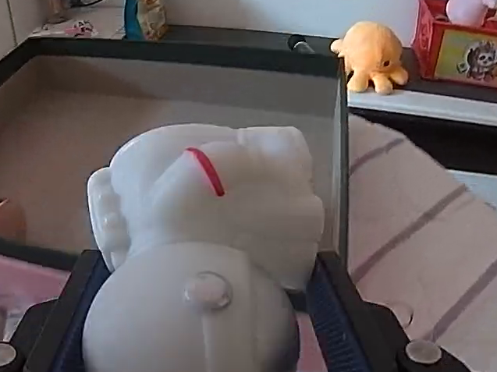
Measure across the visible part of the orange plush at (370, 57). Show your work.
Actual size ≈ 17.7 cm
Opposite edges: (356, 23), (386, 93)
Size in pixels = √((386 − 356)² + (93 − 23)²) = 76 px
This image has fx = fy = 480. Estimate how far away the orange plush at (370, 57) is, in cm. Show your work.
Depth = focal length × actual size ÷ size in pixels = 480 × 17.7 ÷ 76 = 111.8 cm
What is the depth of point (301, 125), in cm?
38.0
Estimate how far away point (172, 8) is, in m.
1.417
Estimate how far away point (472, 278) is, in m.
0.243
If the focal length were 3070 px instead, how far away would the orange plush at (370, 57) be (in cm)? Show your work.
Depth = focal length × actual size ÷ size in pixels = 3070 × 17.7 ÷ 76 = 715.0 cm
